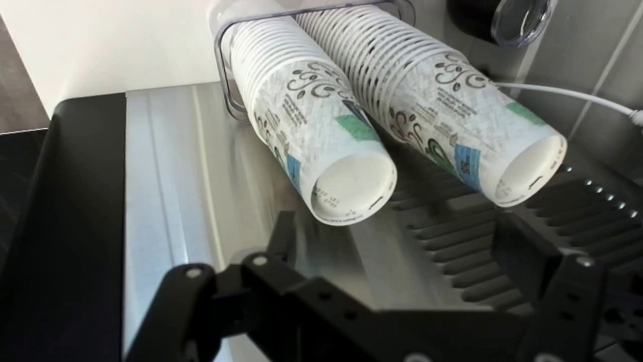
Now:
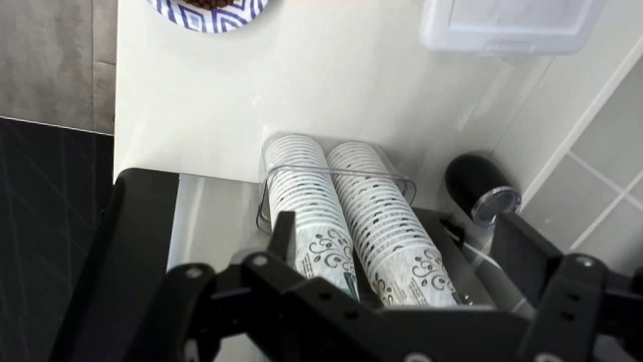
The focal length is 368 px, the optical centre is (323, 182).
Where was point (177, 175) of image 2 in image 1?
[122, 94]
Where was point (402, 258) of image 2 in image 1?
[418, 72]
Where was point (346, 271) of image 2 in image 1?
[346, 99]
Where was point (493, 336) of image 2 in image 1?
on the gripper
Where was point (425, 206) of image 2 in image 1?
hidden
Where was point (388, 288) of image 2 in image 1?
[410, 117]
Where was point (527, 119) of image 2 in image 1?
out of view
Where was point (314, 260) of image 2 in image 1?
[298, 97]
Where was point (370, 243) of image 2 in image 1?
[373, 78]
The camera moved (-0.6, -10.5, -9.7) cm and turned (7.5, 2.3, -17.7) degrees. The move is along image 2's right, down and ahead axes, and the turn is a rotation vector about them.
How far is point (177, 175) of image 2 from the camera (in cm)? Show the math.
Match in image 1: (122, 94)
Lens distortion: small
With the camera's turn undone = (122, 94) rotated by (-7.5, -2.3, 17.7) degrees = (139, 84)
Parallax in y = 84 - 175 = -91 px
Pixels from centre = 84 - 182 = -98 px
Depth = (focal length · move down - pixels from centre · move ahead) / parallax = (368 · (-10.5) - (-98) · (-9.7)) / (-91) = (-3864 - 950.6) / (-91) = -4814.6 / (-91) = 52.9 cm
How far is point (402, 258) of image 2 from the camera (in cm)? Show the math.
Match in image 1: (418, 72)
Lens distortion: small
With the camera's turn undone = (418, 72) rotated by (-7.5, -2.3, 17.7) degrees = (421, 153)
Parallax in y = 153 - 258 = -105 px
Pixels from centre = 153 - 182 = -29 px
Depth = (focal length · move down - pixels from centre · move ahead) / parallax = (368 · (-10.5) - (-29) · (-9.7)) / (-105) = (-3864 - 281.3) / (-105) = -4145.3 / (-105) = 39.5 cm
